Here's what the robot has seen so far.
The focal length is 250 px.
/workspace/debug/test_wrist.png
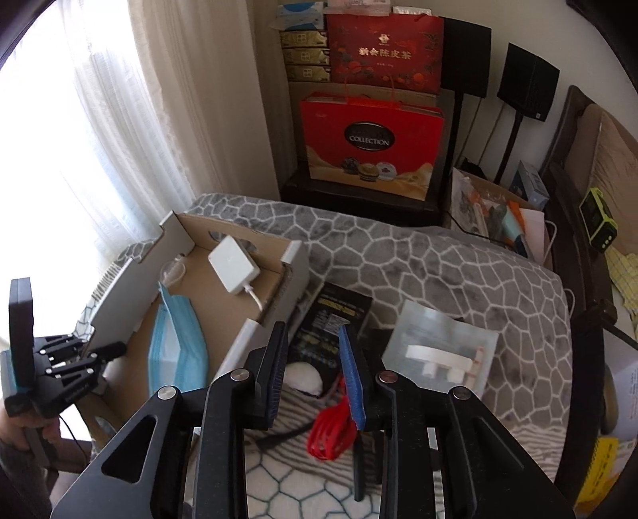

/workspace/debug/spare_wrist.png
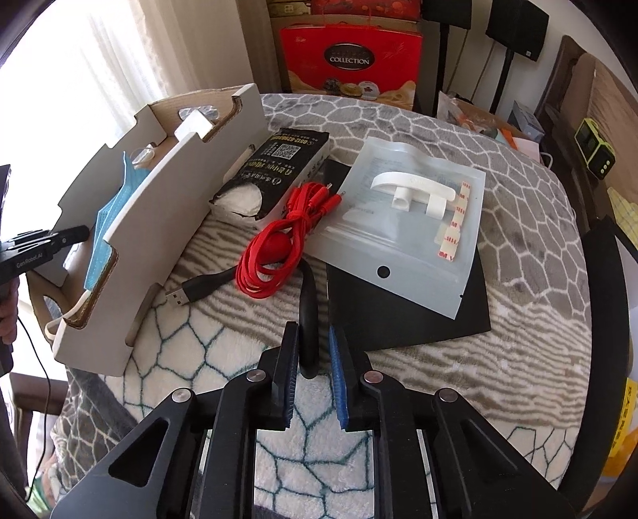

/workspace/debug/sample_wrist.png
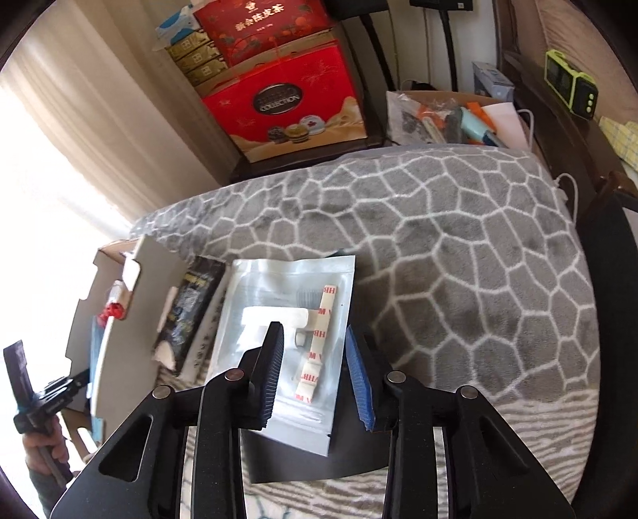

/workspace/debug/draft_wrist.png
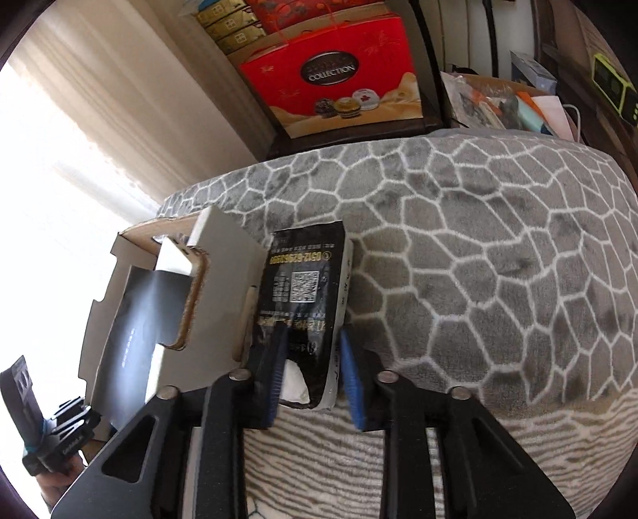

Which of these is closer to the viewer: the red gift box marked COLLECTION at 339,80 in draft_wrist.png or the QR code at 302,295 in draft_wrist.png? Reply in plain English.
The QR code.
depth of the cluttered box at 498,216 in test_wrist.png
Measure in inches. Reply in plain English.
Looks like 19.2 inches.
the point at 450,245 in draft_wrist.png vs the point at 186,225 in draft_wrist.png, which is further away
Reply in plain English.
I'd go with the point at 186,225 in draft_wrist.png.
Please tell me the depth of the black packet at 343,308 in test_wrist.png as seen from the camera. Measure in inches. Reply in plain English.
Roughly 8.3 inches.
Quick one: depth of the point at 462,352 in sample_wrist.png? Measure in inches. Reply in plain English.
It's 4.6 inches away.
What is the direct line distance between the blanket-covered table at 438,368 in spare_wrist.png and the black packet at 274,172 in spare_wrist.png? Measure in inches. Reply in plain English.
They're about 6.4 inches apart.
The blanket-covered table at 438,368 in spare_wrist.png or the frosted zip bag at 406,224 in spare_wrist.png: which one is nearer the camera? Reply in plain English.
Should be the blanket-covered table.
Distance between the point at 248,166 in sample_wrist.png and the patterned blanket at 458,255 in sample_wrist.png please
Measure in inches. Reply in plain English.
About 24.4 inches.
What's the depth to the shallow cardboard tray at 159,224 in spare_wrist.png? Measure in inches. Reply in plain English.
Around 5.3 inches.
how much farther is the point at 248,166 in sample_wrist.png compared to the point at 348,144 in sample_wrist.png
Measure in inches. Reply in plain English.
By about 4.1 inches.
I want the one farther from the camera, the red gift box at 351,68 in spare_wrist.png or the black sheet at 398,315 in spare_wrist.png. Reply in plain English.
That's the red gift box.
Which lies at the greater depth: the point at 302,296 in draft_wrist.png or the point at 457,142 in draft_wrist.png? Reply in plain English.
My answer is the point at 457,142 in draft_wrist.png.
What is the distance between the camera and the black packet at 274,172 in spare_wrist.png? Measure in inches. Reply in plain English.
I'd say 6.3 inches.
